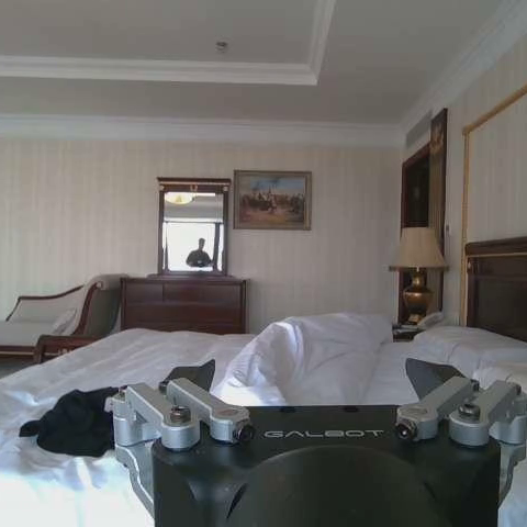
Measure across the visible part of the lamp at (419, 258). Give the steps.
Physical size ~ 58.7 cm
Opposite edges: (406, 305), (429, 228)
Size in the image = sqrt((429 - 406)**2 + (305 - 228)**2) = 80 px
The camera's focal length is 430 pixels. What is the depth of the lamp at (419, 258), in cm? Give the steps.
Depth = focal length * physical size / size in the image = 430 * 58.7 / 80 = 315.5 cm
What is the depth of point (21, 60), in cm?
339.9
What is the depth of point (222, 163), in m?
4.46
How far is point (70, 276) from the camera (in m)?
4.42
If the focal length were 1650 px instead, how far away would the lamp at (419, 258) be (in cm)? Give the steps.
Depth = focal length * physical size / size in the image = 1650 * 58.7 / 80 = 1210.7 cm
